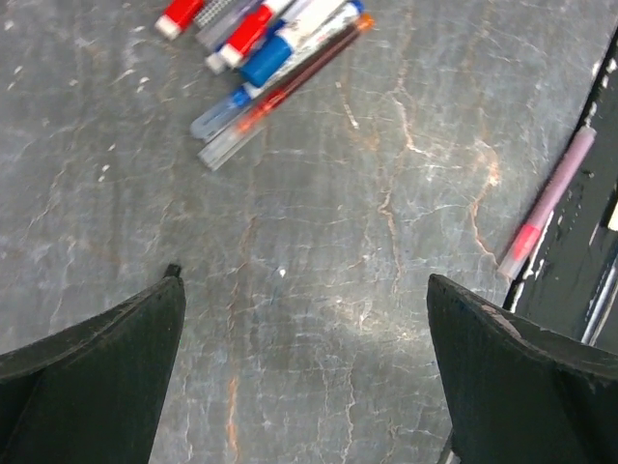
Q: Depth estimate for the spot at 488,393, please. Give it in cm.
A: 9.8 centimetres, roughly.
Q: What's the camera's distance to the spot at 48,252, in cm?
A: Roughly 26.6 centimetres.
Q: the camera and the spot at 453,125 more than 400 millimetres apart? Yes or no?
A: No.
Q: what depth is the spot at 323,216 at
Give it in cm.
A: 28.3 centimetres, roughly.
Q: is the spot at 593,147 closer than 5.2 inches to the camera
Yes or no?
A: No.
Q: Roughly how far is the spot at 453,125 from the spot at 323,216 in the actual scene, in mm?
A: About 110 millimetres.
